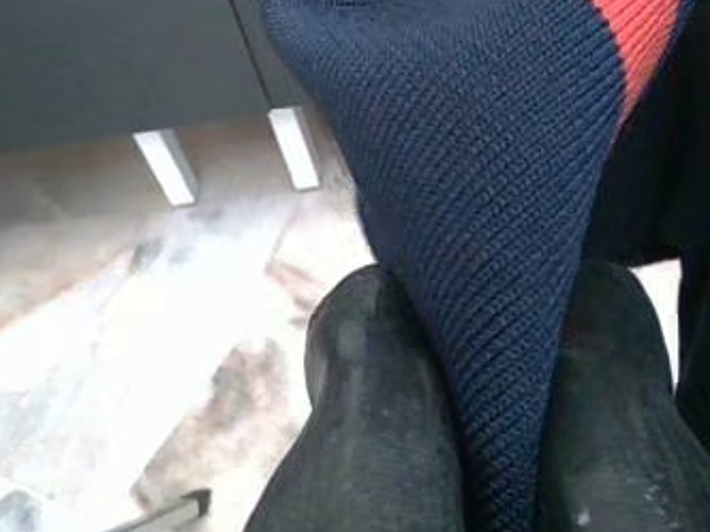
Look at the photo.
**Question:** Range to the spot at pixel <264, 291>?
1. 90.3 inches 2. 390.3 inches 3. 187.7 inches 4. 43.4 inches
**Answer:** 4

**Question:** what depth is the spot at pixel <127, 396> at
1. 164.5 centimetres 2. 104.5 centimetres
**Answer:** 2

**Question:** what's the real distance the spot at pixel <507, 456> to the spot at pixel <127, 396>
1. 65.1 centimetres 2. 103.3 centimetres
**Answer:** 2

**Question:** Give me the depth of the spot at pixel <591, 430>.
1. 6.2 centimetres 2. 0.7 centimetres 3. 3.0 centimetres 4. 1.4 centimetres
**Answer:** 1

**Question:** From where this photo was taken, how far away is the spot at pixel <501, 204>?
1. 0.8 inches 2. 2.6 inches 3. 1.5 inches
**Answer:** 2

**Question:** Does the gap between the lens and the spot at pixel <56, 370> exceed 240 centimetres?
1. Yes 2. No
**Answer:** 2

